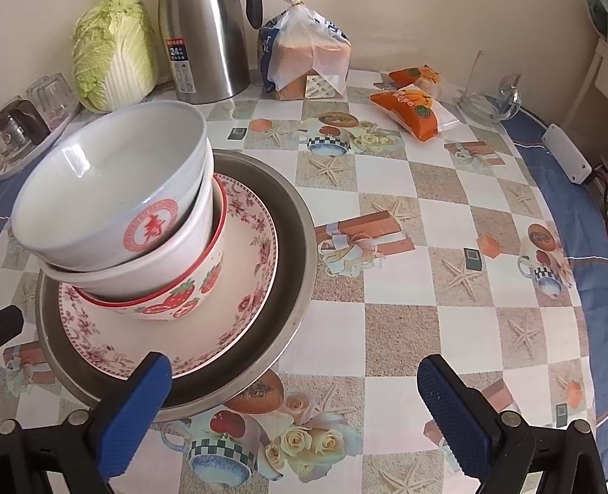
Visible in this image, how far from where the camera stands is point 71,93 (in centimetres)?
41.7

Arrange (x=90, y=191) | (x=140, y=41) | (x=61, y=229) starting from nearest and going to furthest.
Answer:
(x=61, y=229) → (x=90, y=191) → (x=140, y=41)

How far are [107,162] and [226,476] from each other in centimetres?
22.8

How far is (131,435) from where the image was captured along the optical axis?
0.209 ft

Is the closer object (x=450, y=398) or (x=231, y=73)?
(x=450, y=398)

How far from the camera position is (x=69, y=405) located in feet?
0.56

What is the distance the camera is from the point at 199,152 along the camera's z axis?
0.11 m

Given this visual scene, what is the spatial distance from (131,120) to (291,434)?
233 mm

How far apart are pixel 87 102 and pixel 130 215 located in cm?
43.6

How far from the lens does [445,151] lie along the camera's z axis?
345 mm

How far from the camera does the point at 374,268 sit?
0.827 feet

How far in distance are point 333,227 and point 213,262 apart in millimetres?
141

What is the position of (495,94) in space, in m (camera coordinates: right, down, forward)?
(0.327, -0.266, 0.380)

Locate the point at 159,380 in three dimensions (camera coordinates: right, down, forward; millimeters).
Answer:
(-51, 47, 88)

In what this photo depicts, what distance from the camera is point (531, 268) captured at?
0.26m

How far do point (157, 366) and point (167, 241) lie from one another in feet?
0.17

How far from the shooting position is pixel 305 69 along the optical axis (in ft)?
1.10

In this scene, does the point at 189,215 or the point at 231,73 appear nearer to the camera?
the point at 189,215

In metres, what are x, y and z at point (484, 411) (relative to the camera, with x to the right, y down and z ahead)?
(0.053, 0.046, 0.065)

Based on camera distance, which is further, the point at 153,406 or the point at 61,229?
the point at 61,229

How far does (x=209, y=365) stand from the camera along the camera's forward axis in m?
0.15

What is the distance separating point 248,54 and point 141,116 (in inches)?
14.75

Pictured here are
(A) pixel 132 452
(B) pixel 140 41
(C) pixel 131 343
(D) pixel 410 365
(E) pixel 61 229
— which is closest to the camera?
(A) pixel 132 452
